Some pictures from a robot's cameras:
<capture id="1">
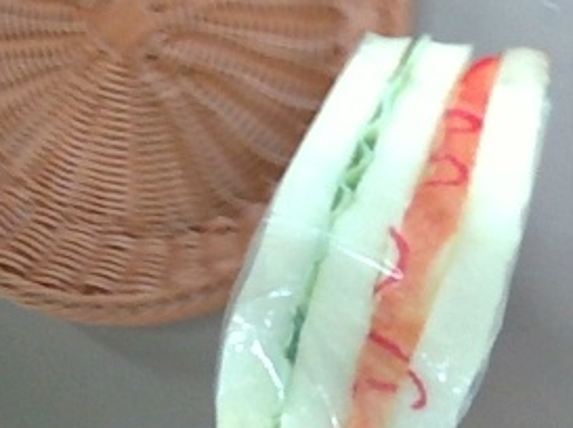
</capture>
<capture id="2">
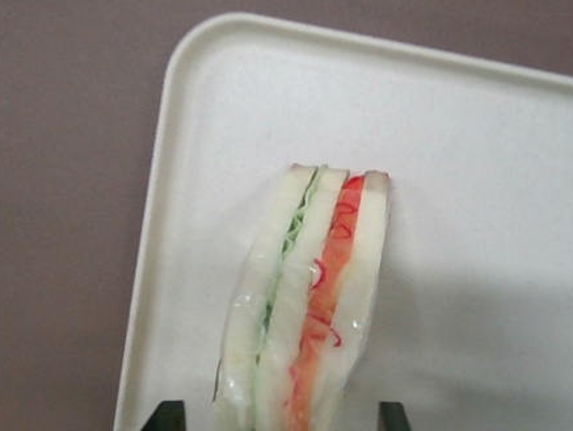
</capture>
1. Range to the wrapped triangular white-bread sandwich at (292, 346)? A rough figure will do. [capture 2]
17 centimeters
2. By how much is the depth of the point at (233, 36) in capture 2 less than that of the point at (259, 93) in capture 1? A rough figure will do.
18 centimeters
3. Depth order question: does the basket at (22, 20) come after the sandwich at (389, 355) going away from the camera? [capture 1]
yes
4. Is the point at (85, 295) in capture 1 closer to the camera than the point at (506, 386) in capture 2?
no
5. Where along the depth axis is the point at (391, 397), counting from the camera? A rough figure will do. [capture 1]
14 centimeters
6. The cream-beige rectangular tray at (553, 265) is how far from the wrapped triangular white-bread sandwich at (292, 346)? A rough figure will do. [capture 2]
14 centimeters
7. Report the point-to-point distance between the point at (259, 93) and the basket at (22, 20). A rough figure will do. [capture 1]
13 centimeters
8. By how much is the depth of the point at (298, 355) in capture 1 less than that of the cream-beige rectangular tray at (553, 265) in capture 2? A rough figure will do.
8 centimeters
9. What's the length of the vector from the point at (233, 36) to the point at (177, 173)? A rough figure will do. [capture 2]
7 centimeters
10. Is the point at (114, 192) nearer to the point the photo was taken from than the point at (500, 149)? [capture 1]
no
